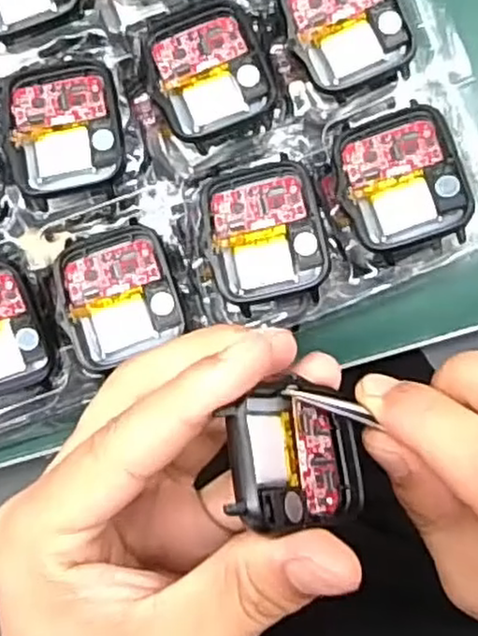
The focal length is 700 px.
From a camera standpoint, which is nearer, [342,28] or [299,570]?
[299,570]

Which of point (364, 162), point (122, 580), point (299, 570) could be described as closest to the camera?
point (299, 570)

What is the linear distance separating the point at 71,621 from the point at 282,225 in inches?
5.04

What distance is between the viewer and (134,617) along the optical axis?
18.2 cm

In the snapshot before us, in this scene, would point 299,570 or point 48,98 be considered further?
point 48,98

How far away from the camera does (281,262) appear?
0.735 feet

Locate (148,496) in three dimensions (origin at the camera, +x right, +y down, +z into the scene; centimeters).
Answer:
(-2.7, 5.4, 21.5)

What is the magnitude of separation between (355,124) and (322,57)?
0.025m

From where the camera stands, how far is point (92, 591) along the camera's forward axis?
184 mm

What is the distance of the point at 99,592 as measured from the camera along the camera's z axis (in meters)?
0.185

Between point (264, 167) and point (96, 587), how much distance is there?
13.4 centimetres

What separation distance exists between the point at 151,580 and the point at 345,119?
152 mm

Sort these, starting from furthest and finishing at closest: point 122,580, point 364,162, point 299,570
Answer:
point 364,162 → point 122,580 → point 299,570

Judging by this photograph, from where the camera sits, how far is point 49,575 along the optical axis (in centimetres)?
18.0

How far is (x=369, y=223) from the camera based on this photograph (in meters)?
0.224

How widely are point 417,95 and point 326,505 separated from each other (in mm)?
133

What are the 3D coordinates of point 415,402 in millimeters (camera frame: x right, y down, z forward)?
(47, 22, 188)

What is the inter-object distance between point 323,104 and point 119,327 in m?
0.100

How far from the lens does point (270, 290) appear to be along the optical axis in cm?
22.3

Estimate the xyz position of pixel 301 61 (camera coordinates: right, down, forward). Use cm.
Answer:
(2.1, -8.6, 22.7)

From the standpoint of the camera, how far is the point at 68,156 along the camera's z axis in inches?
8.84

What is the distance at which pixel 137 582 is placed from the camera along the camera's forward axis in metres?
0.189

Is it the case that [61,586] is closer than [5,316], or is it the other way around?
[61,586]
